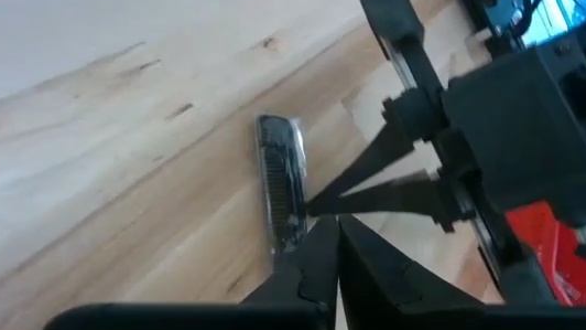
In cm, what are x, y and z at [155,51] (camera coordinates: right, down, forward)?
(-6.9, -5.7, 18.3)

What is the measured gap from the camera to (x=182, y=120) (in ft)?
0.601

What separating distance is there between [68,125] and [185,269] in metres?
0.080

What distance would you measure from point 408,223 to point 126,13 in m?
0.227

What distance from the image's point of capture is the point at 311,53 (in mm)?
249

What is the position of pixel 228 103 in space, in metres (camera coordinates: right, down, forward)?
(-0.036, -0.034, 0.201)

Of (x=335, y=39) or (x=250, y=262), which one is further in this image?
(x=335, y=39)

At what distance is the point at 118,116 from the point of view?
166 mm

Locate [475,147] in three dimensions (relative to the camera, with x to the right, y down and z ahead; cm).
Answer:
(6.5, -0.6, 12.3)

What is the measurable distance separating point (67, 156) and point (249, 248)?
0.306 ft

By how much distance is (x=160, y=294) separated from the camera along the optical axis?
159 mm

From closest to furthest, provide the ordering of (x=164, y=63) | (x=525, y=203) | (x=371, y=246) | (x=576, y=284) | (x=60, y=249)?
1. (x=371, y=246)
2. (x=525, y=203)
3. (x=60, y=249)
4. (x=164, y=63)
5. (x=576, y=284)

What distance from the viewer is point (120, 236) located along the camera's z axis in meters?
0.155

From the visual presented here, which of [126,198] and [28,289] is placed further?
[126,198]

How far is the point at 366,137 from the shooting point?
26.5 centimetres

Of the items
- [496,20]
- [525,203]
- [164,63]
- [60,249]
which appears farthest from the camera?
[496,20]

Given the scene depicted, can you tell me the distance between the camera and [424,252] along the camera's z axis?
10.83 inches

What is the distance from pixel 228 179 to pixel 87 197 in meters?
0.065

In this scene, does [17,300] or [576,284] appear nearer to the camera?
[17,300]

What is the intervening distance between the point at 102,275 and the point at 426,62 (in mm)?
181

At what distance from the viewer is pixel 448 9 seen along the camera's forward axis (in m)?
0.400

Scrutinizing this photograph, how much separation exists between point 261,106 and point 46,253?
126 mm

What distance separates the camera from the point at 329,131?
0.798ft
